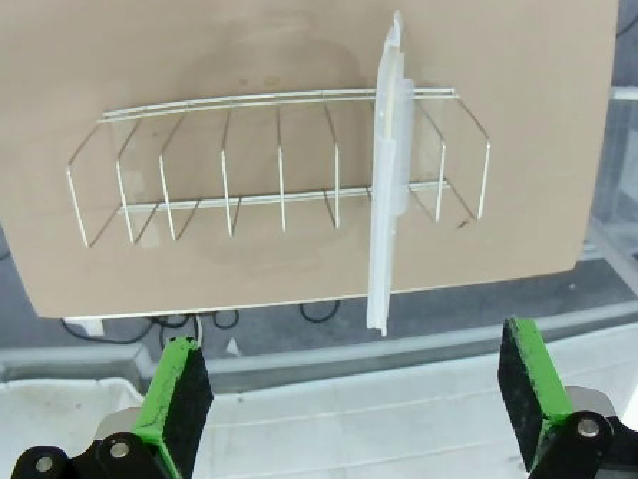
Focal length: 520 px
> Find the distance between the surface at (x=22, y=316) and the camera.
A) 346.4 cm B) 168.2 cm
B
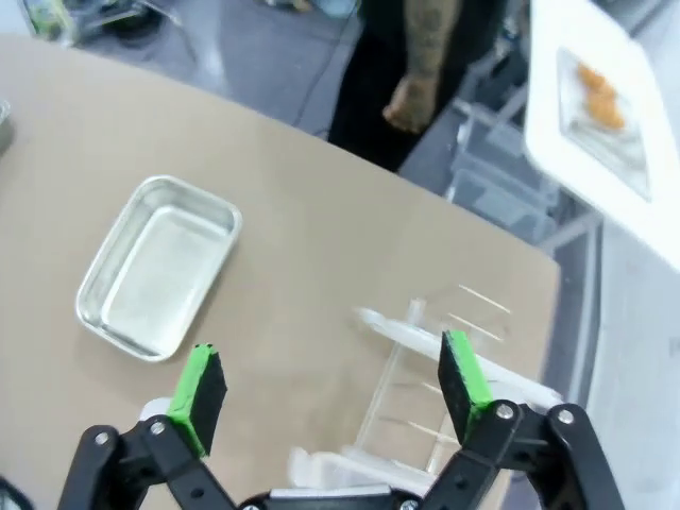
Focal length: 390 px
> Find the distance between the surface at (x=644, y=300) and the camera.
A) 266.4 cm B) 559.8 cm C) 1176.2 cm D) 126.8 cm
D
